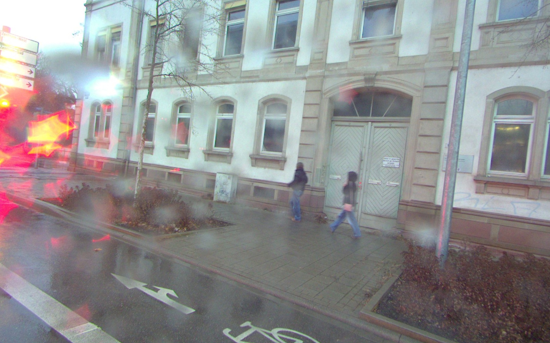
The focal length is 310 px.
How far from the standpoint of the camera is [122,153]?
50.4 feet

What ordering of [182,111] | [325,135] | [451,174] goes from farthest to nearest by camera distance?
1. [182,111]
2. [325,135]
3. [451,174]

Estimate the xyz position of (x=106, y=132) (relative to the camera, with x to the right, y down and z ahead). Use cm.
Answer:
(-916, -202, 1708)

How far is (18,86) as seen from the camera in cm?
1403

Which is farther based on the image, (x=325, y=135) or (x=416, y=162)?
(x=325, y=135)

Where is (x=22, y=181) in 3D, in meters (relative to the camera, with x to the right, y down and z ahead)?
(-9.66, 0.35, 12.08)

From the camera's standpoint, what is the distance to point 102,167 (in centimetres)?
1670

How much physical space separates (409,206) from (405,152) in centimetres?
155

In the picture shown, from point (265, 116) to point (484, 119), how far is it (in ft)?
22.1

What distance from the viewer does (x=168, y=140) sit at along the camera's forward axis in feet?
45.8

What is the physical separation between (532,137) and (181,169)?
1185 centimetres

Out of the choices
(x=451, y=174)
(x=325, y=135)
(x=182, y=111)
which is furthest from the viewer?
(x=182, y=111)

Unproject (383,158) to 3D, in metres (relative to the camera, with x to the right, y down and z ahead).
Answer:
(3.26, -0.39, 9.23)

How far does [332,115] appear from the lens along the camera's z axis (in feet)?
33.3

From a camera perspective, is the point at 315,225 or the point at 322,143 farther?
the point at 322,143

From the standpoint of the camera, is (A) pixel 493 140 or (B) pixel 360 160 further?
(B) pixel 360 160

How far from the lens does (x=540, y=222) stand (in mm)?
6782

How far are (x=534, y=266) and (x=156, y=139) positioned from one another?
14.1 metres

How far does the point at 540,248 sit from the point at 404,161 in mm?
3619

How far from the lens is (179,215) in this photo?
7.34 m

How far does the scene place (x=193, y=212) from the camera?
7947 mm

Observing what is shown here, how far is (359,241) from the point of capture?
7.35 meters

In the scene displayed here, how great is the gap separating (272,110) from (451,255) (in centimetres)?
774
